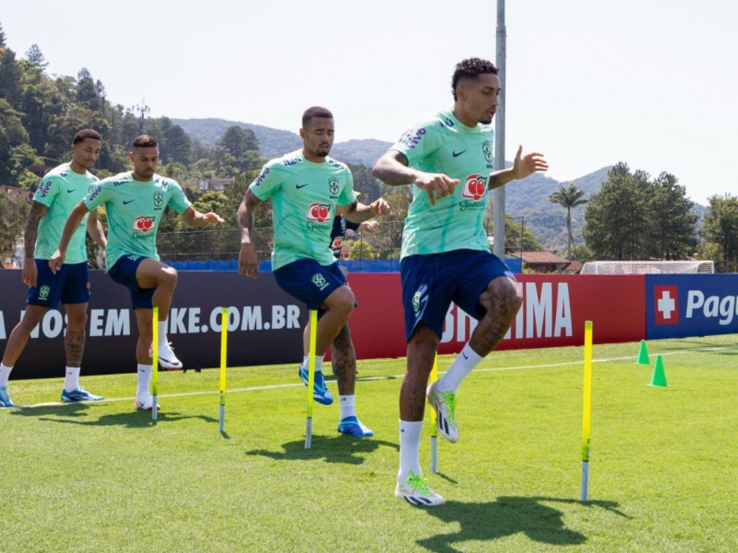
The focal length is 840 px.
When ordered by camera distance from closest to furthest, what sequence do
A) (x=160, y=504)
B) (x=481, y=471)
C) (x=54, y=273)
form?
(x=160, y=504) → (x=481, y=471) → (x=54, y=273)

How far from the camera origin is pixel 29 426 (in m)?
6.09

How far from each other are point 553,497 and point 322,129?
10.6 feet

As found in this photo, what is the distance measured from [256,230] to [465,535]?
1367 inches

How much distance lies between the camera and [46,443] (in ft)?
17.6

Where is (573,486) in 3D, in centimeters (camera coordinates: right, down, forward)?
(103, 105, 418)

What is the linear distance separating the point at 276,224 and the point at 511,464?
2.61 meters

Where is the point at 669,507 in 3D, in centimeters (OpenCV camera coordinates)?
(135, 104, 374)

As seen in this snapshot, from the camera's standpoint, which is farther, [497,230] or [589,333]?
[497,230]

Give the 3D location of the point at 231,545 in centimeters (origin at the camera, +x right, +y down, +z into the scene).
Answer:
(-52, 101, 316)

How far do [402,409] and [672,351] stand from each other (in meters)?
11.6

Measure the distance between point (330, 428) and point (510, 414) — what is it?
1.56 meters

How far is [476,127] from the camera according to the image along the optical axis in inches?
175

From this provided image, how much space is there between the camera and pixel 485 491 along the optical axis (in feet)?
13.5

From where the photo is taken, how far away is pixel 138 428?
596 centimetres

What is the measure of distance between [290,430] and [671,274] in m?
14.4

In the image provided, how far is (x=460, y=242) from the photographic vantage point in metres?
4.25

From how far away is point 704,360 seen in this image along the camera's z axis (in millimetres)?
12592

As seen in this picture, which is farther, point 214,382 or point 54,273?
point 214,382

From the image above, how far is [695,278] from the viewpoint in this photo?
60.6ft

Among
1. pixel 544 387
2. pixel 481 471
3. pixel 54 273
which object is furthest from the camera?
pixel 544 387

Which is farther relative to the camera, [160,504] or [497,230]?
[497,230]

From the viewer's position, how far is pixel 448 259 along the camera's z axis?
425 cm
